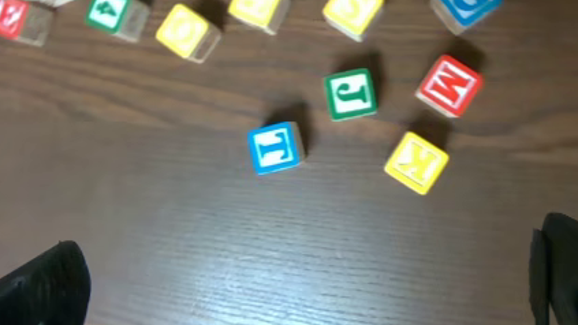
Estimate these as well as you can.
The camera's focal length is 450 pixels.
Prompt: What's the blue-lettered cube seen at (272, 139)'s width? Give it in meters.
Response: 0.04 m

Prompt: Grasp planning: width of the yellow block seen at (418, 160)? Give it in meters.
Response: 0.03 m

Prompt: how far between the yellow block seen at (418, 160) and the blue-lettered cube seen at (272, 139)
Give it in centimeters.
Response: 10 cm

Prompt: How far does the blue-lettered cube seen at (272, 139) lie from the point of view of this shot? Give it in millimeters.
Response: 298 mm

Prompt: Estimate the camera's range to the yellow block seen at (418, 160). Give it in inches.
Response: 11 in

